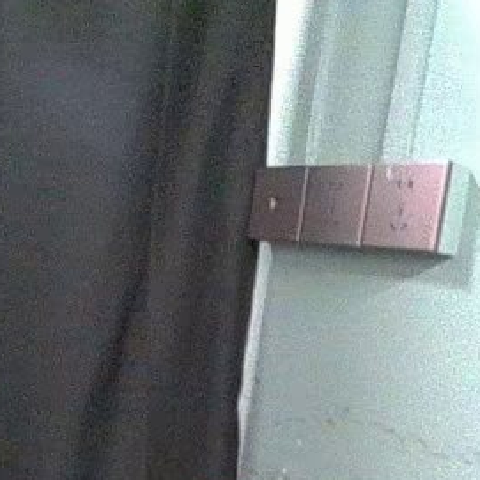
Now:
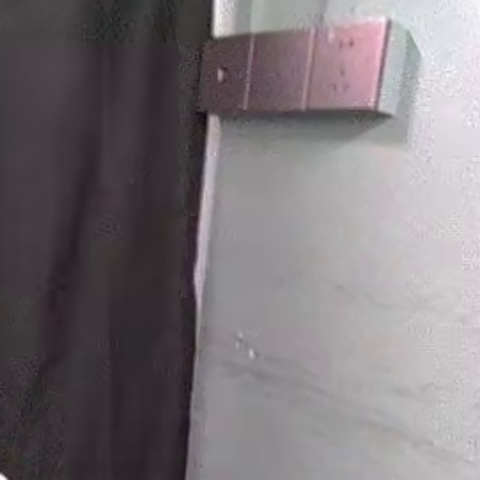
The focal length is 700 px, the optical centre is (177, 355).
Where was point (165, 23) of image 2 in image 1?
[220, 152]
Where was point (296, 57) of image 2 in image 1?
[352, 192]
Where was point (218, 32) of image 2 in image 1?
[272, 163]
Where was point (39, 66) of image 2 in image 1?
[91, 191]
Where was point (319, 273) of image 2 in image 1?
[371, 413]
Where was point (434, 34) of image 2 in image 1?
out of view
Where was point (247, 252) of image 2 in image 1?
[294, 383]
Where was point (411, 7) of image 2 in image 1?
[474, 153]
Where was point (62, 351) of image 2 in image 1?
[96, 475]
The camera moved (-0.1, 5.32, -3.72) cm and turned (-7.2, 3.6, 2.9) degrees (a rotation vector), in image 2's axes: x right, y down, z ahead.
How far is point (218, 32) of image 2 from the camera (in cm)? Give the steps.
Same point in image 1: (272, 163)
Lens distortion: small
Without the rotation = (272, 163) rotated by (7.2, -3.6, -2.9) degrees = (218, 62)
Disparity in y = 62 - 32 = 30 px
Pixels from centre = 62 - 355 = -293 px
Depth = (focal length × move down - pixels from centre × move ahead) / disparity = (700 × 5.32 - (-293) × (-3.72)) / 30 = (3724 - 1089.96) / 30 = 2634.04 / 30 = 87.8 cm
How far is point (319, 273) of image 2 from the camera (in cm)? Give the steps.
Same point in image 1: (371, 413)
Lens distortion: small
Without the rotation = (371, 413) rotated by (7.2, -3.6, -2.9) degrees = (324, 316)
Disparity in y = 316 - 273 = 43 px
Pixels from centre = 316 - 355 = -39 px
Depth = (focal length × move down - pixels from centre × move ahead) / disparity = (700 × 5.32 - (-39) × (-3.72)) / 43 = (3724 - 145.08) / 43 = 3578.92 / 43 = 83.2 cm
